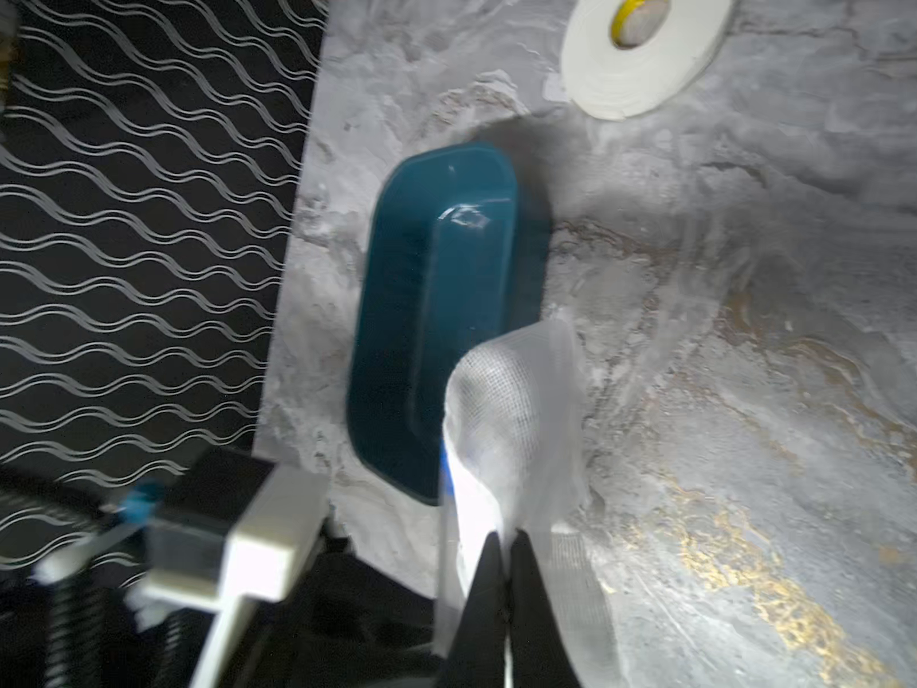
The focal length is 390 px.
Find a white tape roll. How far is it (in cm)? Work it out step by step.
Position in the image: (620, 82)
Endpoints: (561, 60), (710, 60)
Size in pixels = 710 - 561 = 149 px
True size ≈ 11.1 cm
Distance = focal length × true size / size in pixels = 390 × 11.1 / 149 = 29.1 cm
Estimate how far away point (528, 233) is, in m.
0.27
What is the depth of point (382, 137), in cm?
46.7
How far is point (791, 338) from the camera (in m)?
0.21
